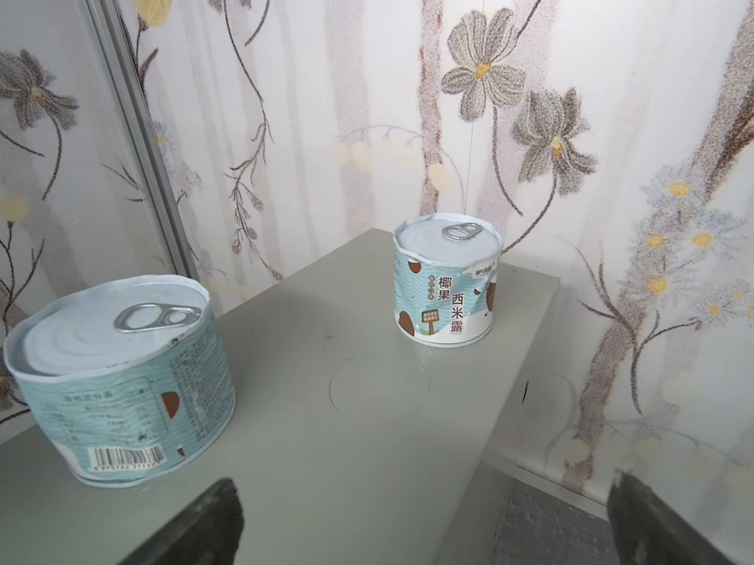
Aligning the TCP with the white lid located at (74, 340) requires a shift to the left.
The distance from the fingertips to the white-lidded can located at (114, 359) is 13.9 cm.
The white lid located at (74, 340) lies ahead of the gripper tips, along the gripper axis, by 7.3 cm.
